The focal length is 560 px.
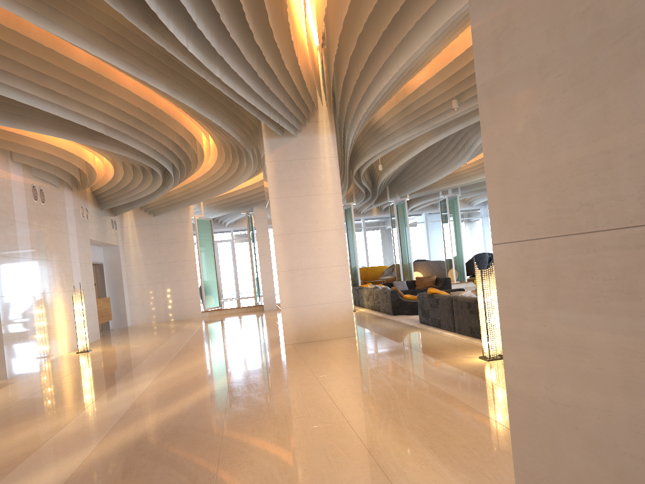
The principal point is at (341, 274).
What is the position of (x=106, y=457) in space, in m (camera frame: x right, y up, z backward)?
(-1.76, -1.36, -4.16)

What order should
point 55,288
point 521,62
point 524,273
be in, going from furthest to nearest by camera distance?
point 55,288 > point 524,273 > point 521,62

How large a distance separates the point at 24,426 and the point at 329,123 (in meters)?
6.54

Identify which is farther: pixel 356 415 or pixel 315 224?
pixel 315 224

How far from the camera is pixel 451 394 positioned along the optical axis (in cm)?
497

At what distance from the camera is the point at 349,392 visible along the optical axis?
545 centimetres

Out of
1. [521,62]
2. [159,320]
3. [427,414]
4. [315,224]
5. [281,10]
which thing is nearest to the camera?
[521,62]

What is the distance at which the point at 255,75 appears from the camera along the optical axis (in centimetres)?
725

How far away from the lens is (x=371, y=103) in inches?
336

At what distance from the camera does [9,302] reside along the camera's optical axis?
9.15 metres

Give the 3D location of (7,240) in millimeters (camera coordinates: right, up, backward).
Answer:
(-5577, 564, -9310)

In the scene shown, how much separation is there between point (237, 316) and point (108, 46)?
491 inches

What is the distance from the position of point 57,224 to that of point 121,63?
24.2 ft

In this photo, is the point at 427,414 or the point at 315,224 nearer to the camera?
the point at 427,414

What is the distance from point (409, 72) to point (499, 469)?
19.4 ft

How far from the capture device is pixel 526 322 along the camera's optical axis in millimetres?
1148

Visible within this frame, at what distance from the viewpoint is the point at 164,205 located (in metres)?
17.5

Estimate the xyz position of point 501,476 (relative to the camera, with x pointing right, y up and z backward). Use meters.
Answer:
(0.87, -1.11, -3.06)

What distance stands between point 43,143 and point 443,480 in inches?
386

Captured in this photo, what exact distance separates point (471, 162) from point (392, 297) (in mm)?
6314

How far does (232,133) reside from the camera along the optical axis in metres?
9.01

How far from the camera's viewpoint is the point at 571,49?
2.98 ft

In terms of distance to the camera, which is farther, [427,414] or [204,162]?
[204,162]
